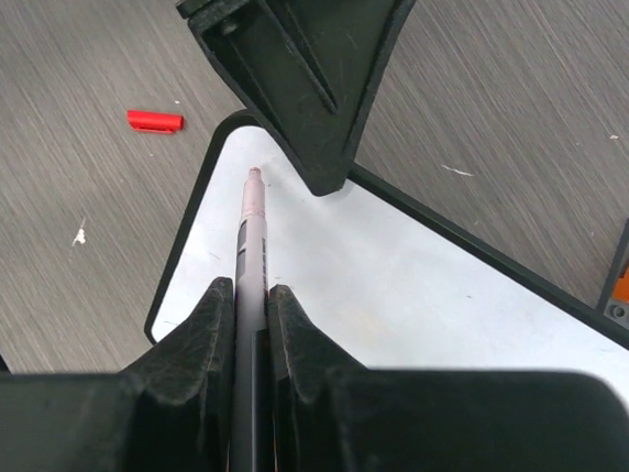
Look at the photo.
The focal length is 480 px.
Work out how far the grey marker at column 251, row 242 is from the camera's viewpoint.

About 0.15 m.

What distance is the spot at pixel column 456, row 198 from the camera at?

About 0.38 m.

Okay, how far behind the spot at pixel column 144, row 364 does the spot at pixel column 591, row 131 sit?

About 0.31 m.

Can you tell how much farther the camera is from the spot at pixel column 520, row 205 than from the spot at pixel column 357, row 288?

About 0.16 m.

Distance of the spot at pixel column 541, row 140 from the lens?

About 0.38 m.

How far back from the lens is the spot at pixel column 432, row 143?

About 0.38 m.

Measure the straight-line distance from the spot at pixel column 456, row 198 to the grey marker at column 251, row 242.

About 0.26 m.

